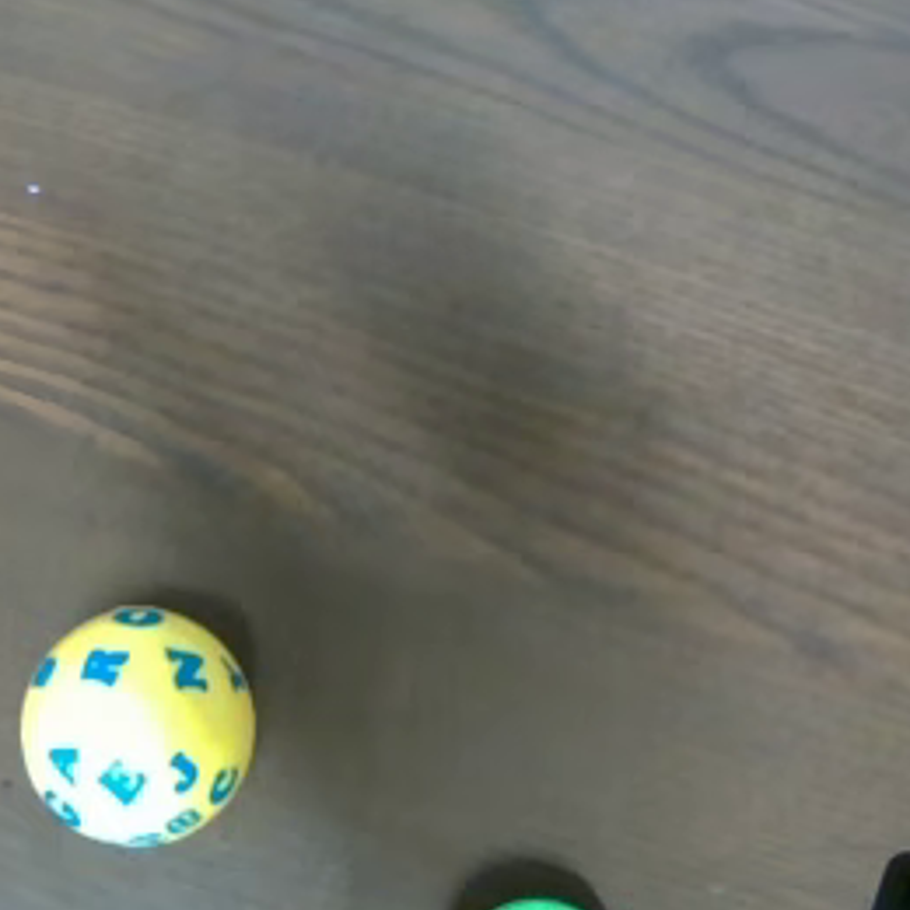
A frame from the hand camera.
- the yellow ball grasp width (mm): 63
